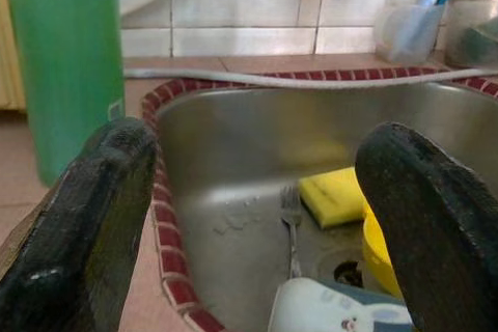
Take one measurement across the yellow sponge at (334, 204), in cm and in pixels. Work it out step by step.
Actual span: about 6.8 cm
Edge pixels: (326, 172), (339, 224)
Span in the image = sqrt((339 - 326)^2 + (224 - 172)^2) = 54 px
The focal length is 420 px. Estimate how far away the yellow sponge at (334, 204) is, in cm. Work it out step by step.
Depth = focal length * actual span / span in the image = 420 * 6.8 / 54 = 52.9 cm
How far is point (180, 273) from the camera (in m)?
0.216
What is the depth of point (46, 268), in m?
0.057
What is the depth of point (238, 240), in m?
0.465
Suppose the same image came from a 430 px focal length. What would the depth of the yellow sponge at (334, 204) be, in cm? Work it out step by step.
Depth = focal length * actual span / span in the image = 430 * 6.8 / 54 = 54.1 cm
